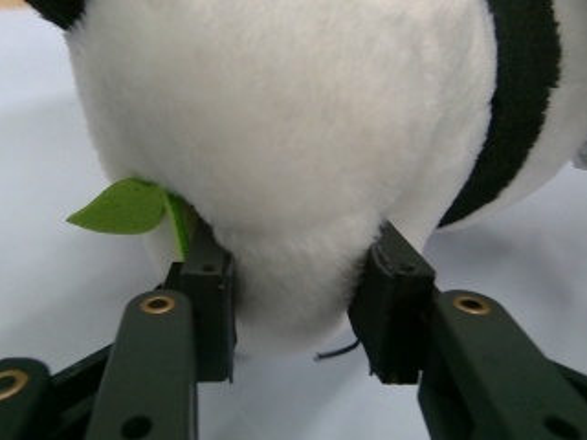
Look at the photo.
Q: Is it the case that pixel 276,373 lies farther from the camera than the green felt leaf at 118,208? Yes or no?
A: Yes
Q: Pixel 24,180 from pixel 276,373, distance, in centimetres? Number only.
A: 12.9
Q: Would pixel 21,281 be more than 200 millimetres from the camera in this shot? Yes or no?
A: No
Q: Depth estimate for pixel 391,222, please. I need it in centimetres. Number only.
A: 10.4
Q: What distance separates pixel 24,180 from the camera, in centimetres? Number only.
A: 15.7
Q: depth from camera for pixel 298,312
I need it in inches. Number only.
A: 3.6
